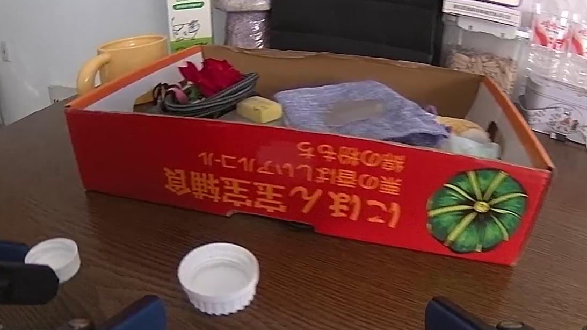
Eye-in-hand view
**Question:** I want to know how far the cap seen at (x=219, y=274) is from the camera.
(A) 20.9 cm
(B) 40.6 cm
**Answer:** A

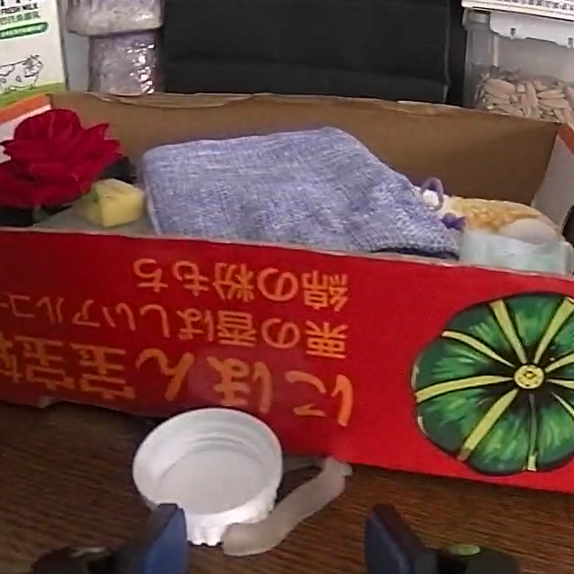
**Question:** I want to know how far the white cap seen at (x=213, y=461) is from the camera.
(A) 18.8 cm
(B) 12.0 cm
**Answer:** A

